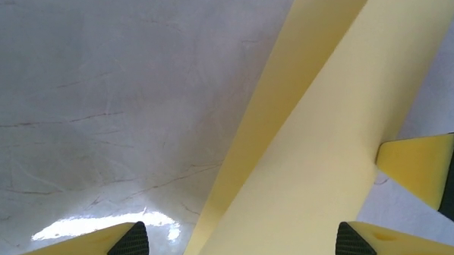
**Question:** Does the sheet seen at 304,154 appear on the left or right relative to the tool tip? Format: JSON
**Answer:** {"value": "right"}

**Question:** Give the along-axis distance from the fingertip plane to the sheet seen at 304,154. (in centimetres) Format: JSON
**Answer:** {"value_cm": 6.0}

